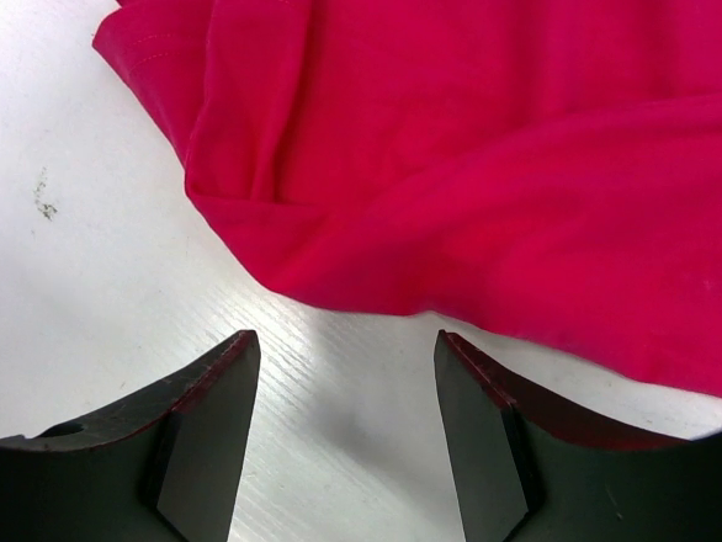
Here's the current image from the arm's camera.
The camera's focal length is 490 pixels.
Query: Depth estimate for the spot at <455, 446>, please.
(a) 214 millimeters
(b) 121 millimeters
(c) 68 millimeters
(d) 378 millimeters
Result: b
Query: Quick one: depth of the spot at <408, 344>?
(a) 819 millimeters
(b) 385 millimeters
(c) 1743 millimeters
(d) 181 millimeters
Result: d
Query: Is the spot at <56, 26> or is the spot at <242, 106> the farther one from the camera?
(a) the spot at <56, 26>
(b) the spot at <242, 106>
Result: a
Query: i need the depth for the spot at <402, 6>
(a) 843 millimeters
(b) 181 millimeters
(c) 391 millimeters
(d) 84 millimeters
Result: b
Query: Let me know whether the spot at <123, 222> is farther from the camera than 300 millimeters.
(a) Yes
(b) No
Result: b
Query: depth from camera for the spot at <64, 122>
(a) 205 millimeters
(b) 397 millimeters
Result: a
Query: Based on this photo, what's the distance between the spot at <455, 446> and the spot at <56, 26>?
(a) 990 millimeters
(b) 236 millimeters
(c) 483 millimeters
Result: b
